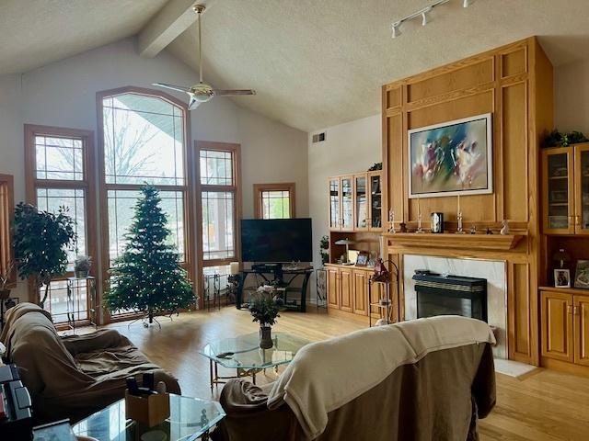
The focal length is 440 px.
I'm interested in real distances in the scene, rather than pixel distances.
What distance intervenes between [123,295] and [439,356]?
16.9ft

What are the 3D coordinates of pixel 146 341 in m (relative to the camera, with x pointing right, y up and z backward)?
(-2.03, -1.66, -6.05)

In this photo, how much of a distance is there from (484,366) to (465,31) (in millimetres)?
3664

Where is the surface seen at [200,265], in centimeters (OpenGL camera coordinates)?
(-171, -81, -802)

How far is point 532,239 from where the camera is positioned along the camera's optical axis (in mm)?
4707

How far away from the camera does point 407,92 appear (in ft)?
19.6

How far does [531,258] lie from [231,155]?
5549 millimetres

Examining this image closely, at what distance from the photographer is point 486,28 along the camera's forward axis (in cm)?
473

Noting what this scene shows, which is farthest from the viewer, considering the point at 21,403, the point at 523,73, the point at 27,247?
the point at 27,247

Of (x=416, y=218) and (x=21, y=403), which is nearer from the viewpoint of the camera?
(x=21, y=403)

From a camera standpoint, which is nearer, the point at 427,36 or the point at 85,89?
the point at 427,36

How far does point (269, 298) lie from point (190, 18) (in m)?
4.12

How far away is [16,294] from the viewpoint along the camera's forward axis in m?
6.21

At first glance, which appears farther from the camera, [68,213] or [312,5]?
[68,213]

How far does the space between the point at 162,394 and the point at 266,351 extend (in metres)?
1.68

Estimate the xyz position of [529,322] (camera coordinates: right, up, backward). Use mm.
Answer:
(2541, -1109, -4773)

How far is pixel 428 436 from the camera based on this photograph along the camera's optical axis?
99.7 inches

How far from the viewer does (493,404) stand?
2.96m

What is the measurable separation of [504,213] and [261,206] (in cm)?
481

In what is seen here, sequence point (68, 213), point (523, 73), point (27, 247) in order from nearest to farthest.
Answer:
1. point (523, 73)
2. point (27, 247)
3. point (68, 213)

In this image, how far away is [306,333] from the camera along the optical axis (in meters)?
6.25

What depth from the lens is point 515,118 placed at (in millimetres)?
4848

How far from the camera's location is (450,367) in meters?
2.68
